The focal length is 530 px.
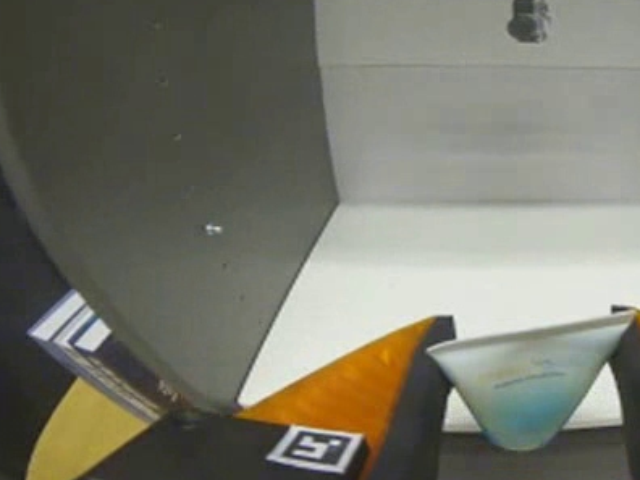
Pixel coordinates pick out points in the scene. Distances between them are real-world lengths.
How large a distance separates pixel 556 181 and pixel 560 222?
0.169 feet

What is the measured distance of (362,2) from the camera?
41.6cm

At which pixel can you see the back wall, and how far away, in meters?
(535, 104), 0.428 meters

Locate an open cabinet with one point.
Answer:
(160,73)

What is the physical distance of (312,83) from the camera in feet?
1.483

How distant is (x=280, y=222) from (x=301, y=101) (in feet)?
0.385

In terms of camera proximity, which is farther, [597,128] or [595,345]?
[597,128]

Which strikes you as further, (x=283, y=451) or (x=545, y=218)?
(x=545, y=218)

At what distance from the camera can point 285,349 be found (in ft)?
1.195

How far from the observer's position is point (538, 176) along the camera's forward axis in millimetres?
474

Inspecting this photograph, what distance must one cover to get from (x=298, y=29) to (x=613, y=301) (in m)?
0.348

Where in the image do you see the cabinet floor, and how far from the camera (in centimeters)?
(517,259), 41.9 centimeters

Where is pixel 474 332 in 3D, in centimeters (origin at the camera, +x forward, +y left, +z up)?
(35.3, -10.2, -7.5)

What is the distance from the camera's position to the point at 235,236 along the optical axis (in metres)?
0.339

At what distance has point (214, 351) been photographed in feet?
1.016

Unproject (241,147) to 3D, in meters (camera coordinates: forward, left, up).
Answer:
(0.339, 0.053, 0.064)

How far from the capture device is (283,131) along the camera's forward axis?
15.94 inches

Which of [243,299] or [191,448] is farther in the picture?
[243,299]

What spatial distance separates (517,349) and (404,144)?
0.388 metres

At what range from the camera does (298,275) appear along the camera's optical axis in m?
0.445
